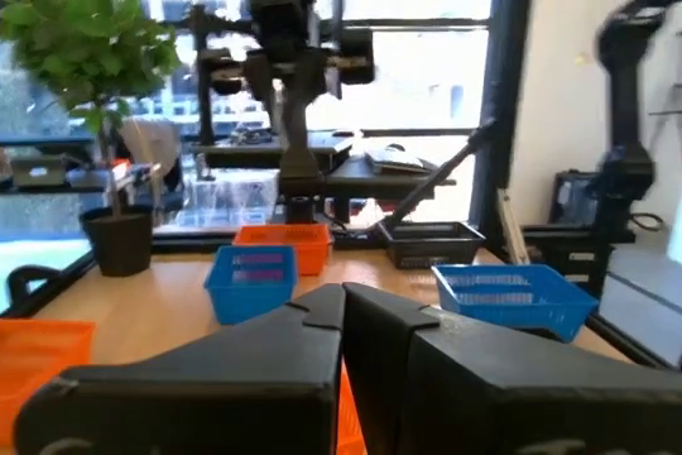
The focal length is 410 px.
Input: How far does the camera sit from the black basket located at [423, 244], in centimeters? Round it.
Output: approx. 69 centimeters
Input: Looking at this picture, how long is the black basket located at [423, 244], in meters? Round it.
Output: approx. 0.16 meters
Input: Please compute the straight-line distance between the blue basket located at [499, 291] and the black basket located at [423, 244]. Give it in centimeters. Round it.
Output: approx. 16 centimeters
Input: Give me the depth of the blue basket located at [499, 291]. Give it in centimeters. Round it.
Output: approx. 56 centimeters
